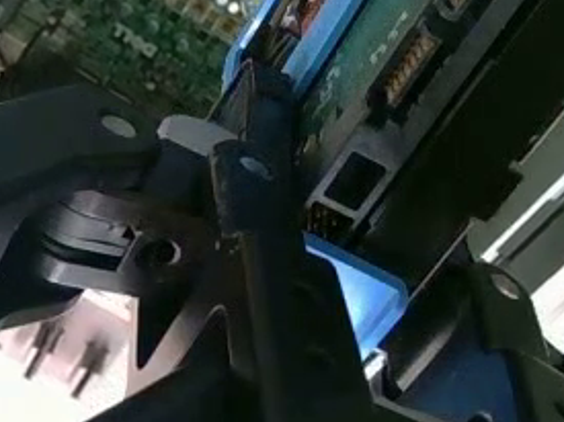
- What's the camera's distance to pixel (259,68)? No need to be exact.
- 0.15 meters
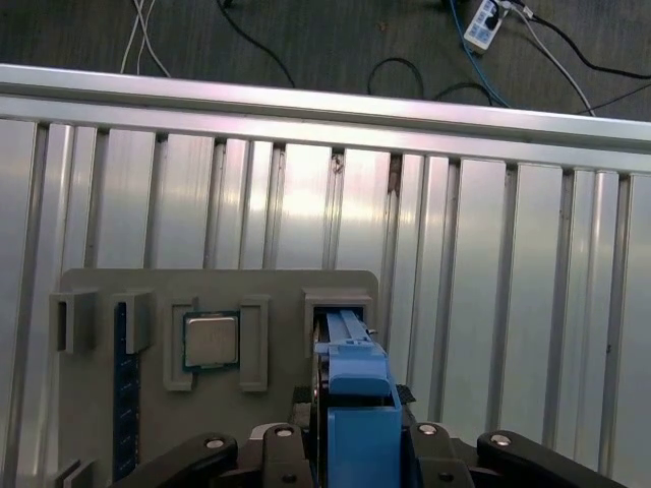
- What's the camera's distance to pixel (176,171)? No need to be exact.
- 0.27 meters
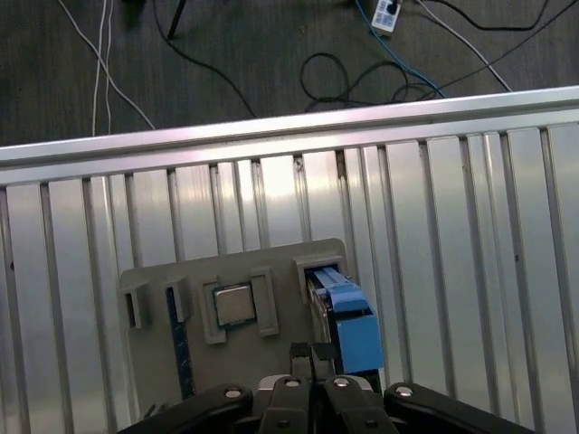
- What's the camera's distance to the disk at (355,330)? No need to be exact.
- 0.18 meters
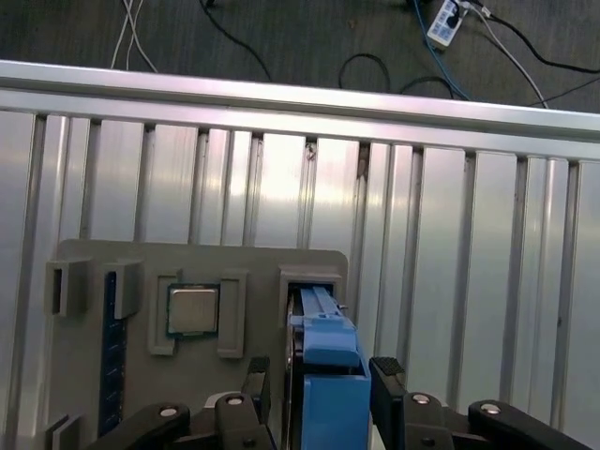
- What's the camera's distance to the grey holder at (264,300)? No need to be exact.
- 0.26 meters
